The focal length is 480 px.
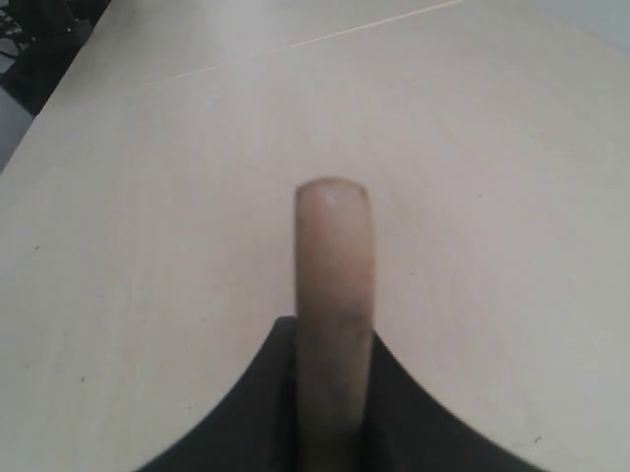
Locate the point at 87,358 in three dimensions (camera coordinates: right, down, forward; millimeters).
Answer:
(-155, 97, 337)

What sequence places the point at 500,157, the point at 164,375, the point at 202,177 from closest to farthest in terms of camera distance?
the point at 164,375
the point at 500,157
the point at 202,177

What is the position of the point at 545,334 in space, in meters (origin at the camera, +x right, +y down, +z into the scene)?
(0.132, 0.066, 0.277)

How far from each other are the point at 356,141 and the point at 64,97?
500 mm

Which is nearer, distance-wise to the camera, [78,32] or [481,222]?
[481,222]

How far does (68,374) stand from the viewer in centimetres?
33.0

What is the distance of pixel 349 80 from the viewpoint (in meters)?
0.580

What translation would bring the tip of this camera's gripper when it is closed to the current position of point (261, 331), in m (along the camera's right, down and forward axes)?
(-0.036, 0.042, 0.201)

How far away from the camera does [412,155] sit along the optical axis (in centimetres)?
43.6

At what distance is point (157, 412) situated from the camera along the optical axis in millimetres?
292

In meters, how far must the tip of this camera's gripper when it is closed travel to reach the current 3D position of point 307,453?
0.035

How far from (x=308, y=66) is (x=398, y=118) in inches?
7.75

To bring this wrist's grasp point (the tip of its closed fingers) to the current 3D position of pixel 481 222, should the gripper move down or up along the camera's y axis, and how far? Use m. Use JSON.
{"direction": "up", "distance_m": 0.030}

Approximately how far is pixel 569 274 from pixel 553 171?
108 mm

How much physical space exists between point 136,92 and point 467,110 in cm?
46.0

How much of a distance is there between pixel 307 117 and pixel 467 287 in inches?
11.38

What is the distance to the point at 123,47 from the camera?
2.833 feet

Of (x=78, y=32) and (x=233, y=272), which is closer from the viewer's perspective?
(x=233, y=272)

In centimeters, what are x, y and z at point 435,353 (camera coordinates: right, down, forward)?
(7.1, 7.9, 28.2)

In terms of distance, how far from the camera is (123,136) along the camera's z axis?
0.591m

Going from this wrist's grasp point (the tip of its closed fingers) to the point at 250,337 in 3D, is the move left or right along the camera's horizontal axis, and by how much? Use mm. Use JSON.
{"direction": "left", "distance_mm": 43}

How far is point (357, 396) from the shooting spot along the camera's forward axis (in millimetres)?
82

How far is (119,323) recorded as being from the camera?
1.166ft

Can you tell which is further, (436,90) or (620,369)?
(436,90)

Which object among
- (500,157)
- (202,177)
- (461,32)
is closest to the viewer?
(500,157)

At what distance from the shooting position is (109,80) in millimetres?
752

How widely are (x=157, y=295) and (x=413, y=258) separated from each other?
193mm
